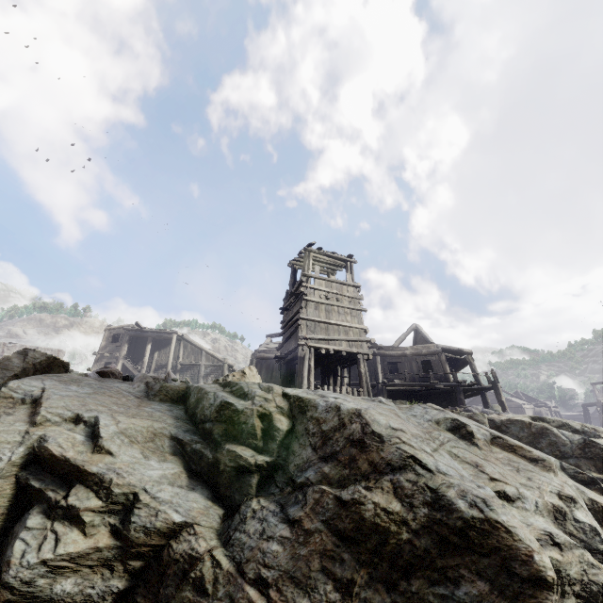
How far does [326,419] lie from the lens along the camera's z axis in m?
4.64

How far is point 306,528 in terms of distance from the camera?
3570 millimetres

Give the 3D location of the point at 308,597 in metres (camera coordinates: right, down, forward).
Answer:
(0.07, 3.09, 3.14)

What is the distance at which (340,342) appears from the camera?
1457 centimetres

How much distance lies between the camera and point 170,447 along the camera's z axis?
4.91m

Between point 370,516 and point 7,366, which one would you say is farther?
point 7,366

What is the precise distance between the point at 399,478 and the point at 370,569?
37.7 inches

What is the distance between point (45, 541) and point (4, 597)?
0.48 meters

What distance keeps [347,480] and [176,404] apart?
3.76 m

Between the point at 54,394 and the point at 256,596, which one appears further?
the point at 54,394

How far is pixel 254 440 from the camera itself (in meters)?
4.72

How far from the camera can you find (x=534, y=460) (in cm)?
616

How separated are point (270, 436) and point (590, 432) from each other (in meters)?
10.2

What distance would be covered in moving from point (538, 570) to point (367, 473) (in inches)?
71.0

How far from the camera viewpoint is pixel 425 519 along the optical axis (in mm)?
3359

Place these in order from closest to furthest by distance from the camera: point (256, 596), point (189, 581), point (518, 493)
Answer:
point (256, 596) < point (189, 581) < point (518, 493)

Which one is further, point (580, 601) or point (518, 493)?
point (518, 493)

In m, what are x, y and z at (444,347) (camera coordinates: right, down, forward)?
(10.58, 3.39, 22.34)

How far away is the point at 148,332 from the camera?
30.8 meters

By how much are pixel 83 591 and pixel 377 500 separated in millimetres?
3487

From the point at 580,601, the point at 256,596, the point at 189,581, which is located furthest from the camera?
the point at 580,601

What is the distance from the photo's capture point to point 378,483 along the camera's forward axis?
3641 millimetres

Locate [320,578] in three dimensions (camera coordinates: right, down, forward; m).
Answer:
(0.21, 2.99, 3.24)
